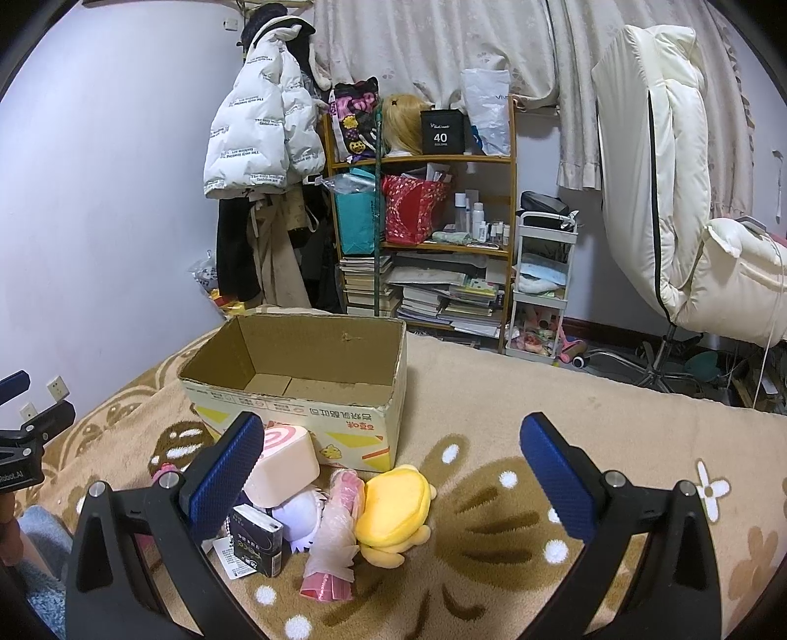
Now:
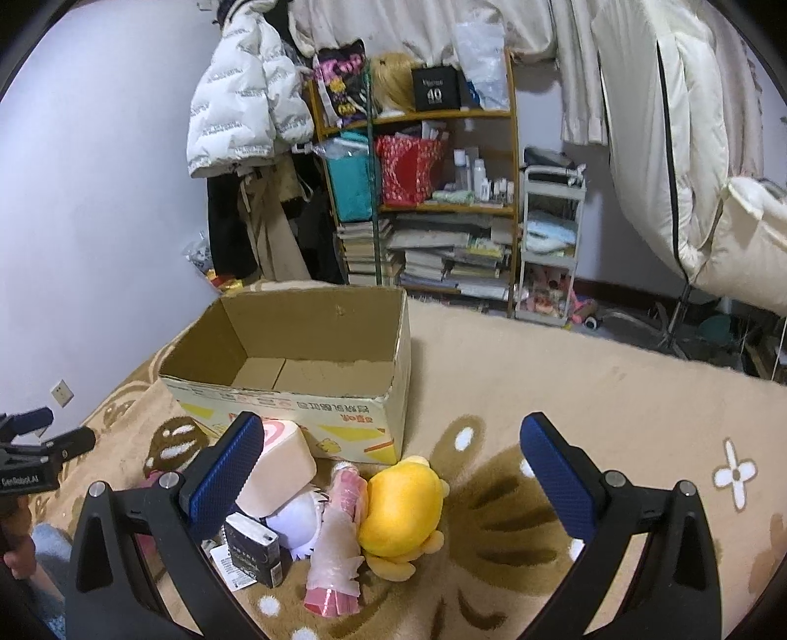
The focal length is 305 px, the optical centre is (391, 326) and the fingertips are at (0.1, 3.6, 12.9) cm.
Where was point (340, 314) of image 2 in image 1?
[346, 339]
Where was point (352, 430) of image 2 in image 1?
[354, 436]
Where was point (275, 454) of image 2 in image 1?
[285, 452]
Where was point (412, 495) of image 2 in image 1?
[405, 494]
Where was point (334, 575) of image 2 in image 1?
[331, 562]
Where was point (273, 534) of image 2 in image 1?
[278, 524]
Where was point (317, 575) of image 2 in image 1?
[315, 563]
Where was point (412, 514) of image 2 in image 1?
[405, 510]
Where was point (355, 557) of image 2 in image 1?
[351, 546]
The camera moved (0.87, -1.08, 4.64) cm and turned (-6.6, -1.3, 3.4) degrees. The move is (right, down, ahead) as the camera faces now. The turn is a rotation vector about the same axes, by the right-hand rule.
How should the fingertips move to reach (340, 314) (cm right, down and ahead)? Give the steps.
Match in image 1: (346, 339)
Lens distortion: small
With the camera's turn undone = (346, 339) rotated by (6.6, 1.3, -3.4) degrees = (353, 306)
Parallax in x = 353 - 340 = 13 px
Pixels from centre = 353 - 391 = -38 px
Depth = (focal length * move right - pixels from centre * move ahead) / parallax = (305 * 0.87 - (-38) * 4.64) / 13 = (265.35 - (-176.32)) / 13 = 441.67 / 13 = 34.0 cm
Right of the camera = (x - centre x) * depth / focal length = (340 - 391) * 34.0 / 305 = -5.7 cm
Down from the camera = (y - centre y) * depth / focal length = (314 - 326) * 34.0 / 305 = -1.3 cm
Offset = (right, down, depth) - fingertips = (-5.7, -1.3, 34.0) - (0.1, 3.6, 12.9) = (-5.8, -4.9, 21.1) cm
Would the fingertips close on that exact spot? no
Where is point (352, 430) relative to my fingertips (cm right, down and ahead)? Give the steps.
Match in image 1: (354, 436)
Lens distortion: too large to triangulate
Estimated depth ≈ 23.7 cm
Right of the camera ≈ -3.2 cm
Down from the camera ≈ 8.4 cm
Offset = (right, down, depth) - fingertips = (-3.2, 8.4, 23.7) - (0.1, 3.6, 12.9) = (-3.3, 4.8, 10.8) cm
Would the fingertips close on that exact spot? no
